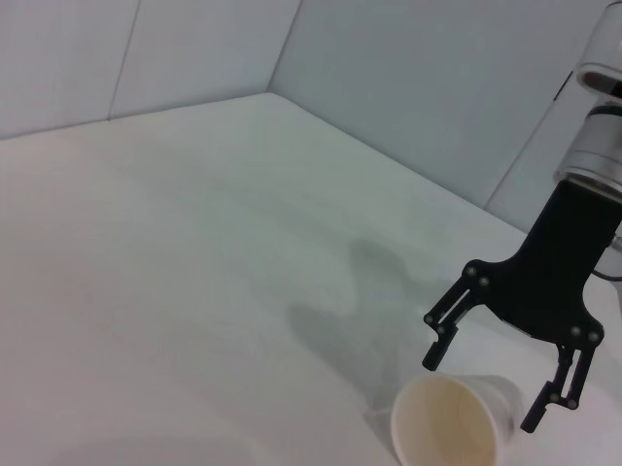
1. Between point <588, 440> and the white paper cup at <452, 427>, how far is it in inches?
6.9
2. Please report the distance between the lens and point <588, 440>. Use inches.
20.0
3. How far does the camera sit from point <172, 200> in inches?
21.9
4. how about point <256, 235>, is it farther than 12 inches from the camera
yep
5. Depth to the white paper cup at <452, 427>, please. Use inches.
16.3
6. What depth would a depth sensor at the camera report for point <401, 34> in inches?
35.7
